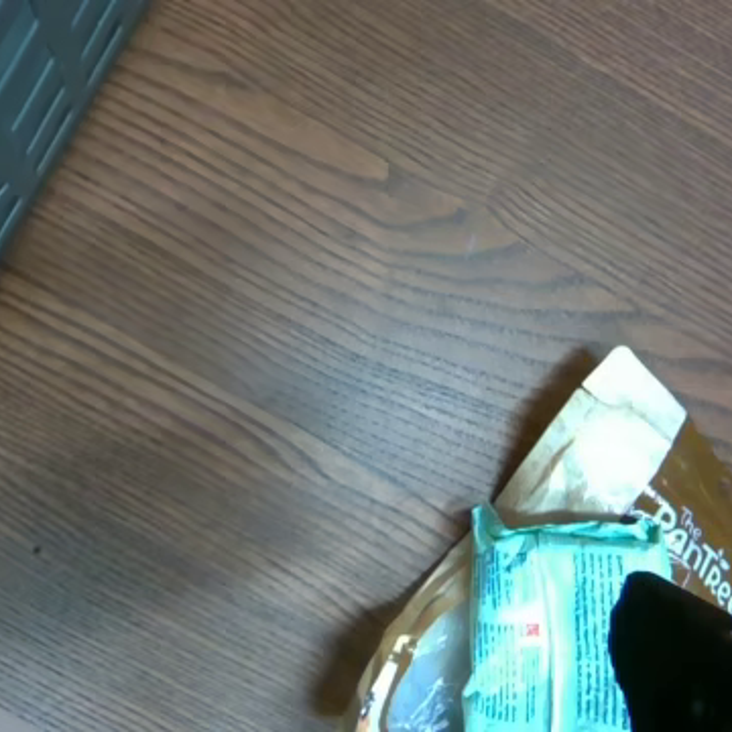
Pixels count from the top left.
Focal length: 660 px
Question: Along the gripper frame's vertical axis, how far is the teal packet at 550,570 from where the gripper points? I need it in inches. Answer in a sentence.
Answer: It's 4.2 in down.

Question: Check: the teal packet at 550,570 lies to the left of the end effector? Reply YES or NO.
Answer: NO

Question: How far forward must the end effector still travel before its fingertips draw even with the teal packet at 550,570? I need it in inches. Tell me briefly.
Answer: Close to 4.7 in.

